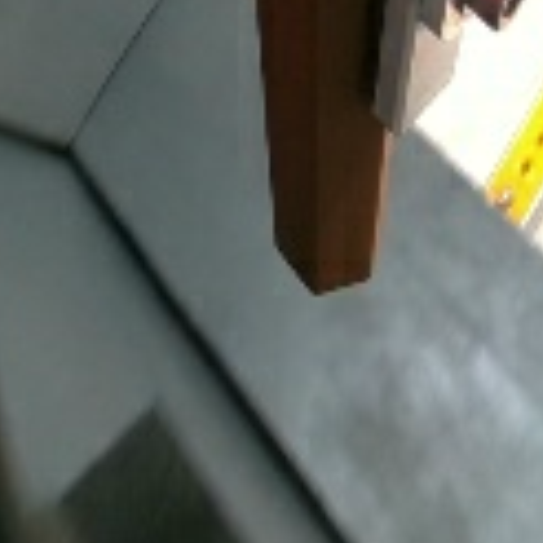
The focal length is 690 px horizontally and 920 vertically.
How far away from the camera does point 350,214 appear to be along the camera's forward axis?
0.163 meters

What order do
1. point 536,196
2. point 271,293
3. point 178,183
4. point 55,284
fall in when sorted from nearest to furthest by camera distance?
point 55,284, point 271,293, point 178,183, point 536,196

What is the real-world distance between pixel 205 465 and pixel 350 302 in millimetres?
124

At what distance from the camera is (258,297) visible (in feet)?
1.324

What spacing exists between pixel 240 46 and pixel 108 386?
257 millimetres

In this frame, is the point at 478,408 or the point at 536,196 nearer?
the point at 478,408

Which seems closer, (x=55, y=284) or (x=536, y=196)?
(x=55, y=284)

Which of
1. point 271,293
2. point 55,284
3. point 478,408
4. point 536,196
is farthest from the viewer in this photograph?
point 536,196

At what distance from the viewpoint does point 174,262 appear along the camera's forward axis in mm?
410

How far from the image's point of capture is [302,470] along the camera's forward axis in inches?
14.04

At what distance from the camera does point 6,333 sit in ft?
0.951

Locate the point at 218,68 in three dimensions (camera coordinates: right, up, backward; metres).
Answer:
(-0.038, 0.110, -0.493)

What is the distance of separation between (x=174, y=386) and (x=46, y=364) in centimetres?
7.7

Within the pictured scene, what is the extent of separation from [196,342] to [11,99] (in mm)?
155

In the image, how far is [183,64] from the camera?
1.618 feet

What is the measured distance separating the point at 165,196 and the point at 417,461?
0.191 metres

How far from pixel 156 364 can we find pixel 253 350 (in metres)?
0.055

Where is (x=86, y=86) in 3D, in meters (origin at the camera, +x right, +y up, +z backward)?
(-0.125, 0.094, -0.461)

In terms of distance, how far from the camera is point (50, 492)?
9.75 inches

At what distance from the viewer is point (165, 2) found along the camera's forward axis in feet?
1.720

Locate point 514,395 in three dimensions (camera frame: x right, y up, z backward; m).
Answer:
(0.134, -0.051, -0.385)

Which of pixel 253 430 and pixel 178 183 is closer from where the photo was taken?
pixel 253 430

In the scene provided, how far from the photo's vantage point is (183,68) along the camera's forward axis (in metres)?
0.490
